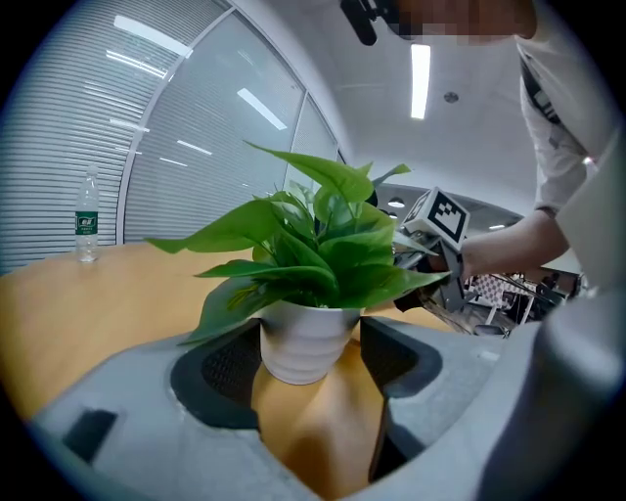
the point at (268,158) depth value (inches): 39
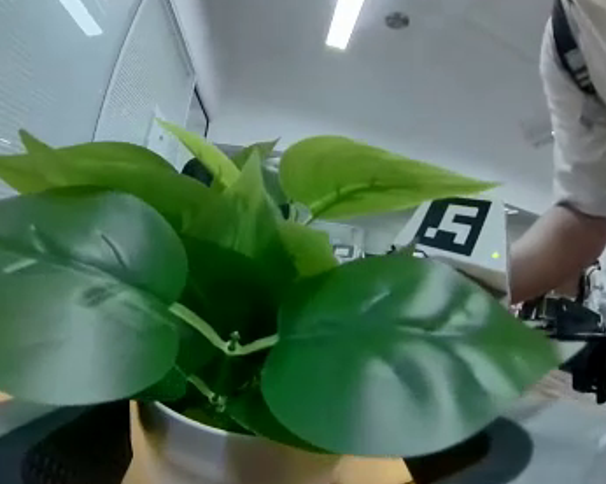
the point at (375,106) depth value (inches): 123
